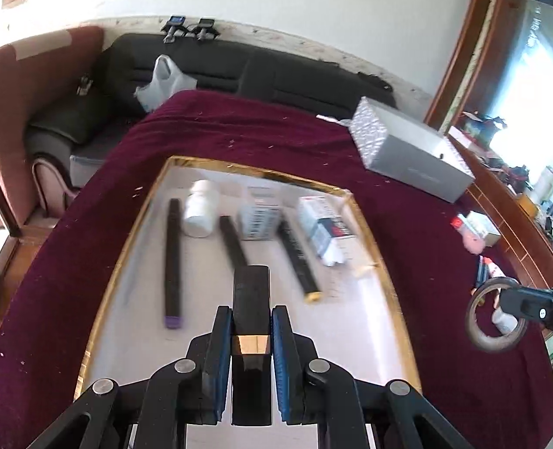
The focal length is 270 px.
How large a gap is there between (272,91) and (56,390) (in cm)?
146.6

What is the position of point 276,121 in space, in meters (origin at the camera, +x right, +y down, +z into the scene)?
(0.003, -0.225, 0.555)

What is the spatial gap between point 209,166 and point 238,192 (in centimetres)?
4.7

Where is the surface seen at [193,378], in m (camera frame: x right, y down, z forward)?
(-0.024, 0.045, 0.066)

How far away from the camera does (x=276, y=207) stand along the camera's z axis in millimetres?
249

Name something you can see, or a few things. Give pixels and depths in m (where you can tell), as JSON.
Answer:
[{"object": "gold band", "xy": [253, 345]}, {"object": "gold-rimmed white tray", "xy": [107, 303], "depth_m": 0.135}, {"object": "white pill bottle", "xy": [200, 210], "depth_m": 0.238}]

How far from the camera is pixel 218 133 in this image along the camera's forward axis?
43.5 cm

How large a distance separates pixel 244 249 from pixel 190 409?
0.200 m

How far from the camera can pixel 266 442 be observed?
0.133 meters

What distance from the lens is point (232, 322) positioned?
0.335 ft

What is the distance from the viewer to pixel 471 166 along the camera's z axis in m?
1.115

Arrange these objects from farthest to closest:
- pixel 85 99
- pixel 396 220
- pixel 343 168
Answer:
1. pixel 85 99
2. pixel 343 168
3. pixel 396 220

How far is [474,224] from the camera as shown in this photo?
0.488 m

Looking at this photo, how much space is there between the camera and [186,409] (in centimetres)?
5.8

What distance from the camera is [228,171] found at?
0.301 m

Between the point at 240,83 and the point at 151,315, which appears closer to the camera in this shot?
the point at 151,315

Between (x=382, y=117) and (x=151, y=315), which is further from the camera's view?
(x=382, y=117)

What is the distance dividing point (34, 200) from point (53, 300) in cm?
130.7
